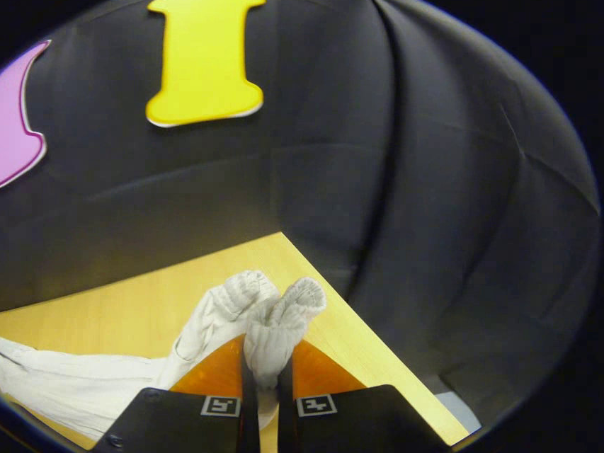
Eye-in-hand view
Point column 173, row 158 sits twenty-nine centimetres from the camera.
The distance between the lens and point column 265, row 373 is eight centimetres.
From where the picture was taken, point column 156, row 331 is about twenty-eight centimetres away.
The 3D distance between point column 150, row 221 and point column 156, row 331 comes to twenty-two centimetres.
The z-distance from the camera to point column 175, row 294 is thirty-six centimetres.
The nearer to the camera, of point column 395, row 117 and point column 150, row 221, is point column 150, row 221.
